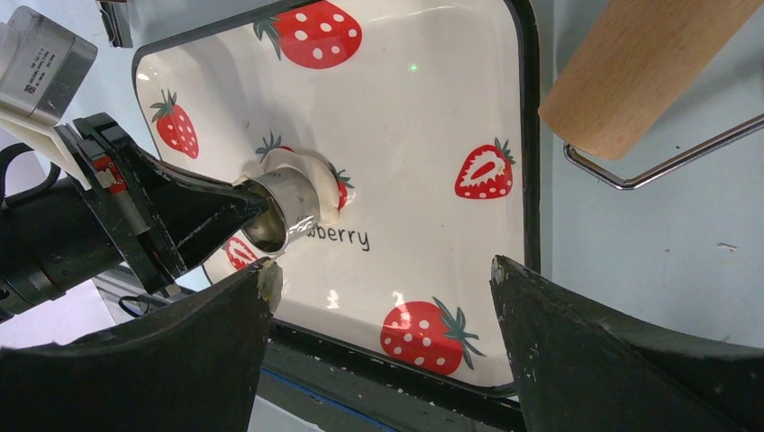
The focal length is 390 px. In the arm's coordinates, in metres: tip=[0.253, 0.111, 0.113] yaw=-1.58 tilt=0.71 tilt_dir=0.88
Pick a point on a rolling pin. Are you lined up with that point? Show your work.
Rolling pin: pixel (653, 40)
Where the gripper would land if lowered straight down: (478, 185)
Error right in the picture ≈ 0.066 m
Error up in the picture ≈ 0.078 m
Picture right, in the arm's axes = (cos(yaw), sin(yaw)) = (cos(-1.58), sin(-1.58)) = (-0.009, -1.000)
Picture up, in the arm's axes = (-sin(yaw), cos(yaw)) = (1.000, -0.009)
Move = error right · picture right + error up · picture up = 0.066 · (-0.009, -1.000) + 0.078 · (1.000, -0.009) = (0.077, -0.067) m
Target = tip + move = (0.253, 0.111) + (0.077, -0.067) = (0.330, 0.044) m
Distance to move = √(0.077² + (-0.067)²) = 0.102 m
Lined up (within 0.02 m)? 0.102 ≥ 0.02, so no
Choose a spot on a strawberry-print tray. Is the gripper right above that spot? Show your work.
Strawberry-print tray: pixel (375, 85)
Where the gripper would land if lowered straight down: (478, 185)
Error right in the picture ≈ -0.068 m
Error up in the picture ≈ 0.049 m
Picture right, in the arm's axes = (cos(yaw), sin(yaw)) = (cos(-1.58), sin(-1.58)) = (-0.009, -1.000)
Picture up, in the arm's axes = (-sin(yaw), cos(yaw)) = (1.000, -0.009)
Move = error right · picture right + error up · picture up = -0.068 · (-0.009, -1.000) + 0.049 · (1.000, -0.009) = (0.050, 0.068) m
Target = tip + move = (0.253, 0.111) + (0.050, 0.068) = (0.303, 0.179) m
Distance to move = √(0.050² + 0.068²) = 0.084 m
Lined up (within 0.02 m)? 0.084 ≥ 0.02, so no
